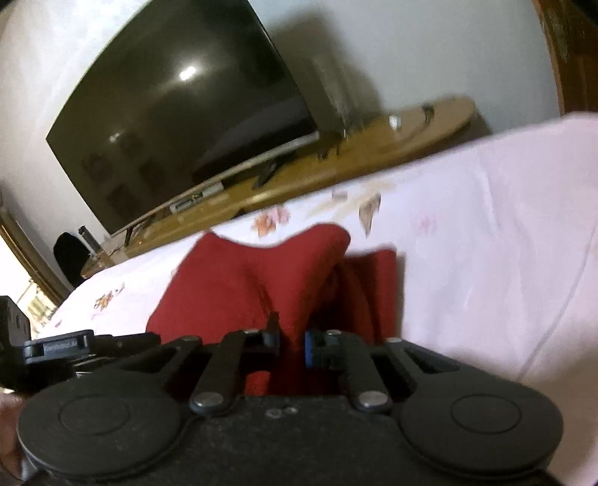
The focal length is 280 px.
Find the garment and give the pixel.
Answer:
(261, 276)

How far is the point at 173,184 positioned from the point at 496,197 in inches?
40.78

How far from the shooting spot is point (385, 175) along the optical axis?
0.363 m

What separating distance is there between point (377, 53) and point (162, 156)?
0.860 m

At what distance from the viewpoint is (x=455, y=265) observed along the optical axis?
196mm

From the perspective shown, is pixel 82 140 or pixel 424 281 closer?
pixel 424 281

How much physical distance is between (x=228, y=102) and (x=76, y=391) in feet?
2.856

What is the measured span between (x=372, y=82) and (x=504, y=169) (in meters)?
0.772

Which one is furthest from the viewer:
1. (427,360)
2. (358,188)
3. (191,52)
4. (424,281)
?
(191,52)

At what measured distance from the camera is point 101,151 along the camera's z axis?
36.45 inches

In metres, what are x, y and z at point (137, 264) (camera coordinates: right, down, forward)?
(-0.342, 0.033, 0.554)

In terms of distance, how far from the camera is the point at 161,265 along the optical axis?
18.96 inches

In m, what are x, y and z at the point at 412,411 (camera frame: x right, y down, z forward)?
(0.027, 0.035, 0.049)

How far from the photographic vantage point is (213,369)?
0.224 feet

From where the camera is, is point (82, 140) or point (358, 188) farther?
point (82, 140)

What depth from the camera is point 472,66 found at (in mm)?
657

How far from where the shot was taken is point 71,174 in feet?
3.364

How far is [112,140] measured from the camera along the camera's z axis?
884 millimetres
